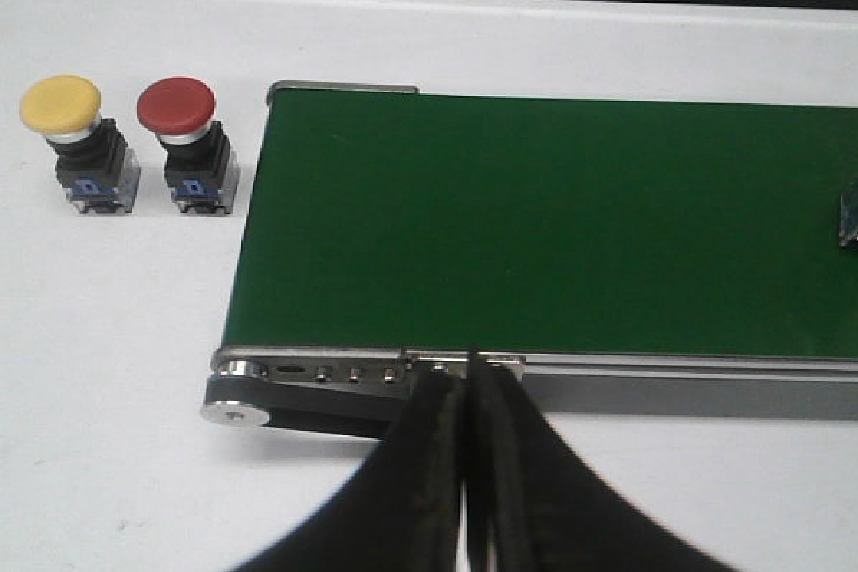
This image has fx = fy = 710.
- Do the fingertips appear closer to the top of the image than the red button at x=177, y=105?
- No
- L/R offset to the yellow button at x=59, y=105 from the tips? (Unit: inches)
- Left by 7.7 inches
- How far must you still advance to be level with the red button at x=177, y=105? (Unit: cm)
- About 26.9 centimeters
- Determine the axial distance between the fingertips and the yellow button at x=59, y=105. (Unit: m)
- About 0.265 meters
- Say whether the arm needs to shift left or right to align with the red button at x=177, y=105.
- Left
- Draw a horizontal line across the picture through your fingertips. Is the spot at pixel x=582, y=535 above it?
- No
